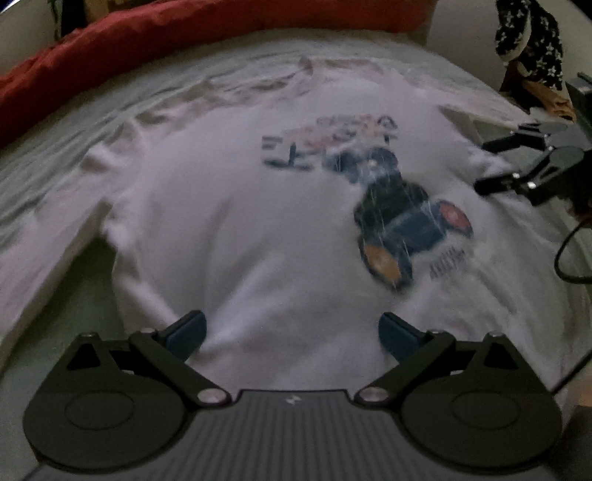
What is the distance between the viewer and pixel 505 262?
0.18 metres

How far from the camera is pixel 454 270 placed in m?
0.18

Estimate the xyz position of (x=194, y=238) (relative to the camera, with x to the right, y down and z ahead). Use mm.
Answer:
(-68, -7, 176)

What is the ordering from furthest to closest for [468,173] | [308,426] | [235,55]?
[235,55] > [468,173] > [308,426]

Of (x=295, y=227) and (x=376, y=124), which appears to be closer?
(x=295, y=227)

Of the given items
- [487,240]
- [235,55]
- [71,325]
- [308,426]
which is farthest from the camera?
[235,55]

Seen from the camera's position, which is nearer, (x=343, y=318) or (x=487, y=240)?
(x=343, y=318)

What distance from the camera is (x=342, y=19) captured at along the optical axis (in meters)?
0.50

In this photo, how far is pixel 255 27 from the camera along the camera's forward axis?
17.13 inches

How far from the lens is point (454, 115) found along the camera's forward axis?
0.28 meters

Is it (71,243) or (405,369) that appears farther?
(71,243)

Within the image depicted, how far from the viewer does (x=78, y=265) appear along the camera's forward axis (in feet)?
0.52

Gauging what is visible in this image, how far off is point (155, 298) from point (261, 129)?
184 mm

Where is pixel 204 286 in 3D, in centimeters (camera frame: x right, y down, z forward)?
(-5.5, 2.2, 15.8)

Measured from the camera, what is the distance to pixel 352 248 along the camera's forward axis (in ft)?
0.59

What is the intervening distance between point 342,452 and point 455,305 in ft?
0.51

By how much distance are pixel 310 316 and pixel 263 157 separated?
0.14 m

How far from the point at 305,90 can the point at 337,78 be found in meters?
0.07

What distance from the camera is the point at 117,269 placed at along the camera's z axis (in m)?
0.15

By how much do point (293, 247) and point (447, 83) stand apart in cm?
48.4

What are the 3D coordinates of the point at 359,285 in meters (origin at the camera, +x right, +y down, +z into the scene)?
(0.038, 0.022, 0.166)

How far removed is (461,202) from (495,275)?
0.241 feet

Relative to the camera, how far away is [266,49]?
383mm
